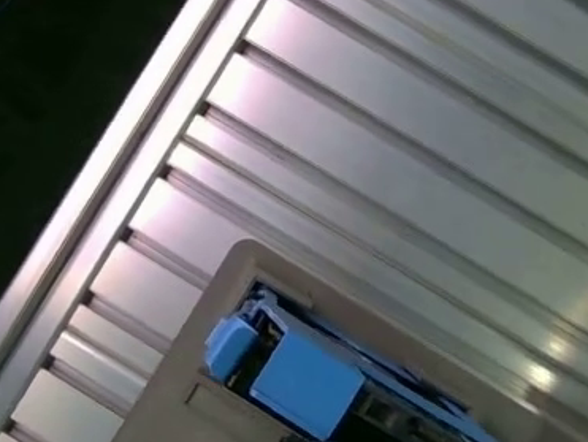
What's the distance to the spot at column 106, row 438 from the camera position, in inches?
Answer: 12.9
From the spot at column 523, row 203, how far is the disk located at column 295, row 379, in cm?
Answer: 21.1
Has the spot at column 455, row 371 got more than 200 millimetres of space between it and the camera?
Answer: Yes.
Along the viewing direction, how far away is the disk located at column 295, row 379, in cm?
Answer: 17.8
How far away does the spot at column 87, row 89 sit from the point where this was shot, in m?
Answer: 1.103
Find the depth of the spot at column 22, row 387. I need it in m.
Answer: 0.329
